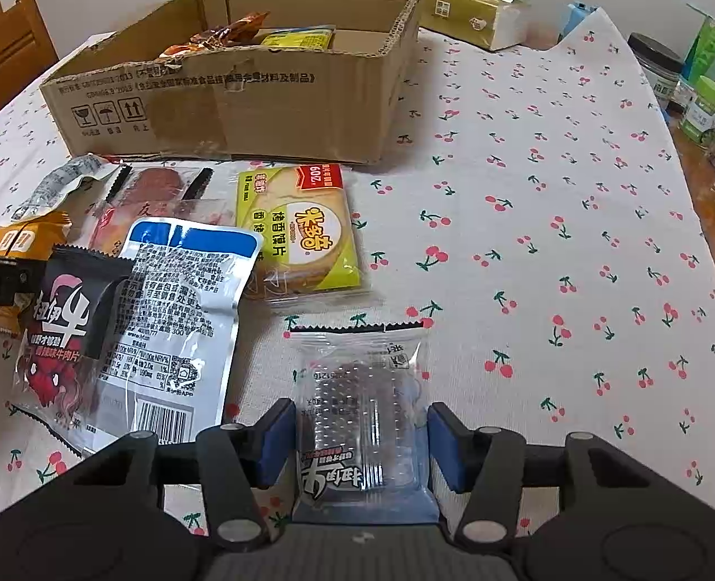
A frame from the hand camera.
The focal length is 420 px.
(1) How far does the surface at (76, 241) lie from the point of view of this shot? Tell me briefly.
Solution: Looks like 21.8 centimeters.
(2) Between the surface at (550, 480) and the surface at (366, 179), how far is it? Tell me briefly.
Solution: Somewhere around 20.3 centimeters.
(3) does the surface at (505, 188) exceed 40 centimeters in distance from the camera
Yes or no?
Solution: no
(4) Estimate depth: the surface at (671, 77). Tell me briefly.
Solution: 30.6 centimeters.
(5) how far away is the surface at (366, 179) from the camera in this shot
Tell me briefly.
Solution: Roughly 24.6 centimeters.
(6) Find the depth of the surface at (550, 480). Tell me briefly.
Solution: Depth: 8.0 centimeters.
